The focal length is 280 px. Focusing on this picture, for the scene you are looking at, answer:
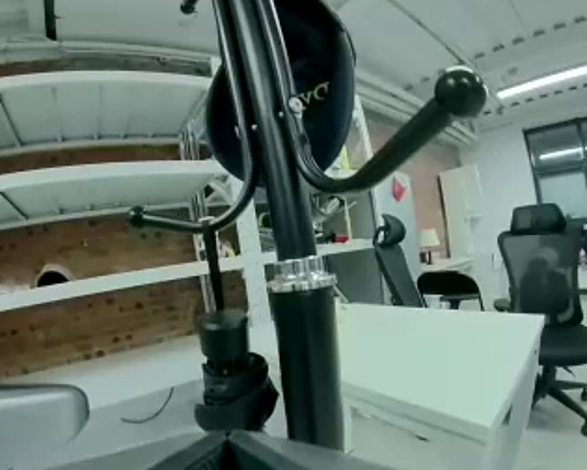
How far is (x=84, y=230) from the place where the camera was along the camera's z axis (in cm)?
131.0

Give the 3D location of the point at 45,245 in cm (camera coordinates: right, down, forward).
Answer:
(-131.8, -0.8, 116.6)

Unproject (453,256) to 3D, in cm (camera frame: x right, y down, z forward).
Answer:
(224.1, 22.7, 381.8)

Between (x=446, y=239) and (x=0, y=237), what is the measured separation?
4670 mm

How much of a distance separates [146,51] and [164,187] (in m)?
1.10

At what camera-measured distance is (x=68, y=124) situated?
3.703 ft

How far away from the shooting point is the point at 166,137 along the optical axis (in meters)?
1.62

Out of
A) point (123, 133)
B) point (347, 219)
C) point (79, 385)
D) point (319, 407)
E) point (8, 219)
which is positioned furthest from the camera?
point (347, 219)

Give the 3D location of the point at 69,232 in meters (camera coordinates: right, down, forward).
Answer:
(-1.209, -0.069, 1.257)

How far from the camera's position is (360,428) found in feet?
4.34

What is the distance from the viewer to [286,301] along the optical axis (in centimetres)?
19.7

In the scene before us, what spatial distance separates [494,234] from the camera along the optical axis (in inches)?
136.52

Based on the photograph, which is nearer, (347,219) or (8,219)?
(8,219)

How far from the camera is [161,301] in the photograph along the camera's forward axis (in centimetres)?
150.6

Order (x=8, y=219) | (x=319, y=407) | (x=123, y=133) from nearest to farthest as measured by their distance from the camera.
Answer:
(x=319, y=407) → (x=8, y=219) → (x=123, y=133)

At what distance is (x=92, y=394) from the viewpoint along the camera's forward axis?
76.8 centimetres

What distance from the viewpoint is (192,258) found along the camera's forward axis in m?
1.67

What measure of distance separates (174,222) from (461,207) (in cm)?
428.7

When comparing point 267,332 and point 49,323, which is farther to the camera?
point 49,323

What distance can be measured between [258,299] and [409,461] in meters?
1.04

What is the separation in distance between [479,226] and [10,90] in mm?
4576

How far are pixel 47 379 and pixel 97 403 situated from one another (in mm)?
539

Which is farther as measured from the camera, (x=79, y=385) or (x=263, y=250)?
(x=263, y=250)
